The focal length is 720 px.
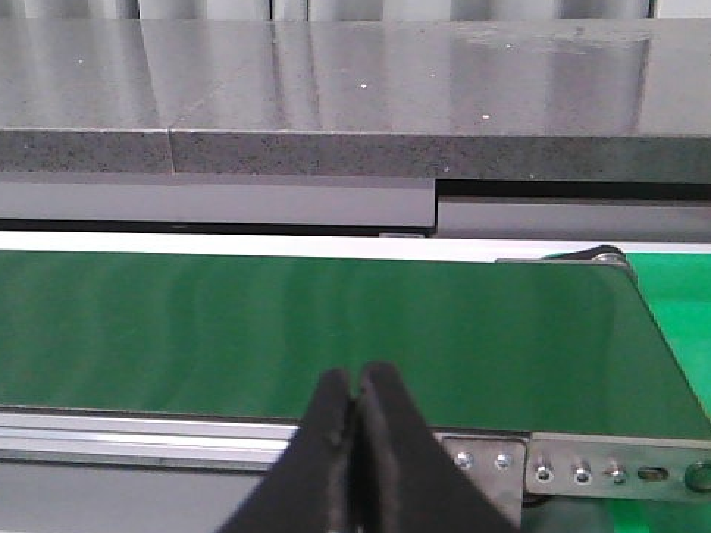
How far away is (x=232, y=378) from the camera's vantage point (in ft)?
1.092

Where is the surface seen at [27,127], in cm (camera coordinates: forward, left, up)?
(60.6, 27.7, 11.8)

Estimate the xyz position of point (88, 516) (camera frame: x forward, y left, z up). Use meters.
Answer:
(0.354, 0.127, -0.119)

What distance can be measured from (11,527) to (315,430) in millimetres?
315

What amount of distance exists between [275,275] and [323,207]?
0.216m

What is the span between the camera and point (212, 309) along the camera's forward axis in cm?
38.8

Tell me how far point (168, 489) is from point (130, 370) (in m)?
0.072

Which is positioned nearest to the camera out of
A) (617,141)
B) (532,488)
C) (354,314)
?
(532,488)

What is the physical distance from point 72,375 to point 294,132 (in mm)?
308

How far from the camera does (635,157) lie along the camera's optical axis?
0.571 m

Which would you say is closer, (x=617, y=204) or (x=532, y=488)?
(x=532, y=488)

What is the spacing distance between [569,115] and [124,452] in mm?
466

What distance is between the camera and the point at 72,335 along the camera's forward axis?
0.365 metres

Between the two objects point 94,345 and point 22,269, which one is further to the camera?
point 22,269

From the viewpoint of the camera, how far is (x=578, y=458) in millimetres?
294

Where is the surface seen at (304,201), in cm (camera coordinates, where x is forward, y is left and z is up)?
(62.6, 4.4, 5.6)

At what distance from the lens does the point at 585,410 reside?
0.309m

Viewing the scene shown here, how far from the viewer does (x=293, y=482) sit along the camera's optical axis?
0.267ft

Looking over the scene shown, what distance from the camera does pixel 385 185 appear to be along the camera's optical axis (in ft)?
2.011

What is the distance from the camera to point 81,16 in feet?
4.049

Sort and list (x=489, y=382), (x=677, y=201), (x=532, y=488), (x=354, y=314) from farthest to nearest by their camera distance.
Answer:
(x=677, y=201) → (x=354, y=314) → (x=489, y=382) → (x=532, y=488)

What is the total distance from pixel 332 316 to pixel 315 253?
0.755ft
